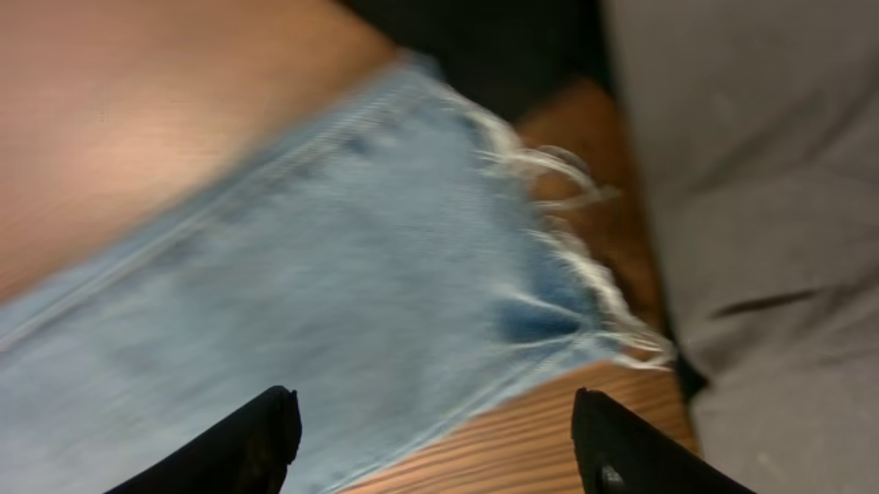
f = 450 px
How far am I from the light blue denim jeans at (352,279), measured at the fingertips (centimeters)?
Answer: Roughly 8.5 cm.
